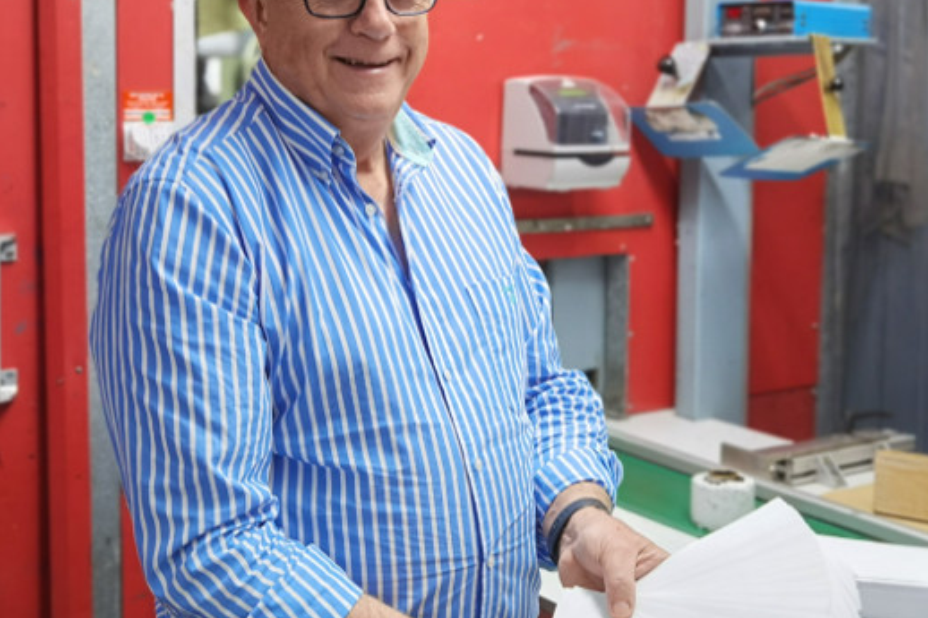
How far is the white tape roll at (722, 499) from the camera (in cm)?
210.7
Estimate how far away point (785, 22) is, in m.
2.645
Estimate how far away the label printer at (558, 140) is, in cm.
259.8
